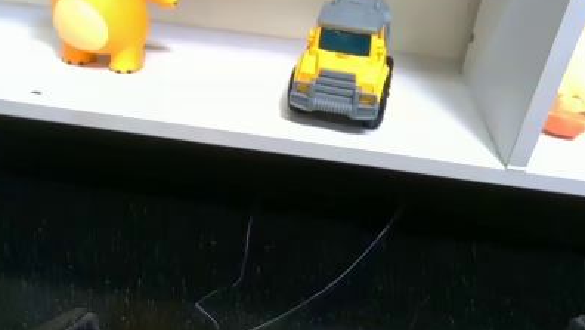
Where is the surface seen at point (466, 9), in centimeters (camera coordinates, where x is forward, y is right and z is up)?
(43.7, 15.7, 13.9)

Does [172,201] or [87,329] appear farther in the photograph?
[172,201]

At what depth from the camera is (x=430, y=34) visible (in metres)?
0.454

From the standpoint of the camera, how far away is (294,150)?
0.301m

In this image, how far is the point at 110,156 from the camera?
1.453 feet

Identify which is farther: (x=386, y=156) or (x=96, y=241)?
(x=96, y=241)

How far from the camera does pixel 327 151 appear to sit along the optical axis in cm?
30.0

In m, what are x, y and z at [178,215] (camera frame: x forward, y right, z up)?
(0.377, -0.090, -0.040)

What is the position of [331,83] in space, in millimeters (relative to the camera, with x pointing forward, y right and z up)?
(290, 24, 48)

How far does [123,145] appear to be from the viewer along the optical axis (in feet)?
1.511

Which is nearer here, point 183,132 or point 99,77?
point 183,132

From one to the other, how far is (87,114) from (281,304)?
17.2cm

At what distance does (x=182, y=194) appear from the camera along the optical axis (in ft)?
1.311

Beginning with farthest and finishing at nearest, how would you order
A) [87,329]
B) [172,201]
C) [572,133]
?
1. [172,201]
2. [572,133]
3. [87,329]

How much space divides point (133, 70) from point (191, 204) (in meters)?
0.112

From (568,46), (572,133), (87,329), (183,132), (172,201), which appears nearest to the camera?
(87,329)

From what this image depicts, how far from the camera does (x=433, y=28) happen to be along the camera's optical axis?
0.450 meters

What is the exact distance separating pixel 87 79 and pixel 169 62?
0.217 feet

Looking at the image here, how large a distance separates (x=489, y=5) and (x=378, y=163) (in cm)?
18.5

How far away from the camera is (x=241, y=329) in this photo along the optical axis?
0.939 feet

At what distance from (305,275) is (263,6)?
0.863 ft

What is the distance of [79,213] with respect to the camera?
36.7 cm
